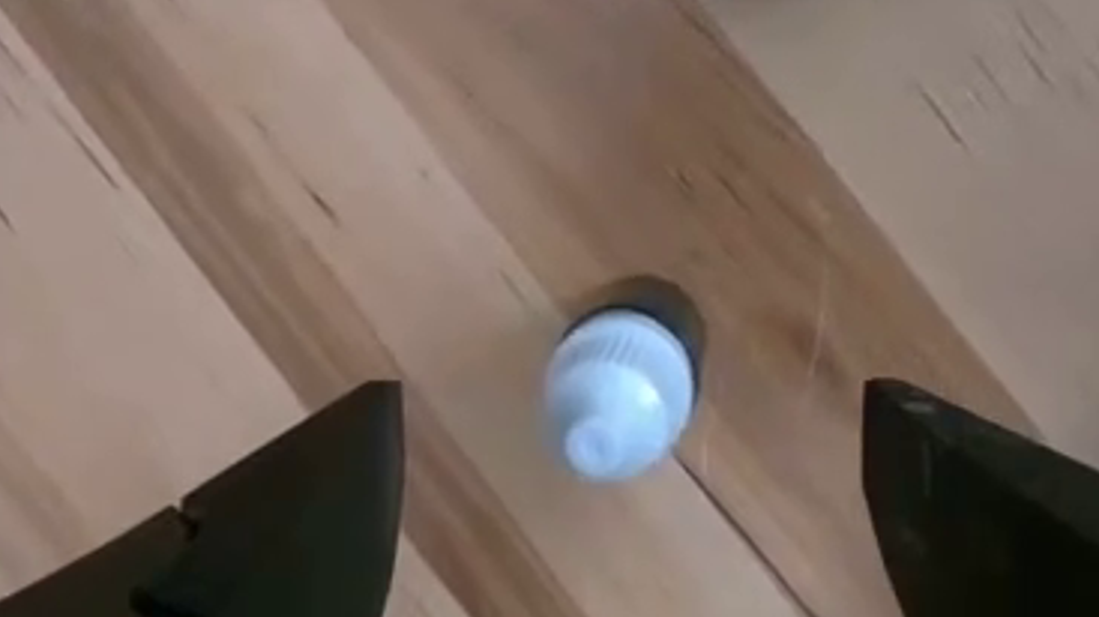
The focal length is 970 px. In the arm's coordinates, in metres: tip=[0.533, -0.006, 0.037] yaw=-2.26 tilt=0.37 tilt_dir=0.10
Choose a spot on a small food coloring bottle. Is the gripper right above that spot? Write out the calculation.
Small food coloring bottle: pixel (621, 384)
Going straight down, the gripper lands at: (643, 416)
Offset right in the image ≈ -0.002 m
Offset up in the image ≈ 0.004 m
Image right, in the arm's axes = (cos(yaw), sin(yaw)) = (cos(-2.26), sin(-2.26)) = (-0.636, -0.772)
Image up, in the arm's axes = (-sin(yaw), cos(yaw)) = (0.772, -0.636)
Move = offset right * image right + offset up * image up = -0.002 * (-0.636, -0.772) + 0.004 * (0.772, -0.636) = (0.004, -0.001) m
New position = tip + move = (0.533, -0.006) + (0.004, -0.001) = (0.537, -0.007) m
Length of the move = sqrt(0.004^2 + (-0.001)^2) = 0.004 m
Lined up (within 0.02 m)? 0.004 < 0.02, so yes
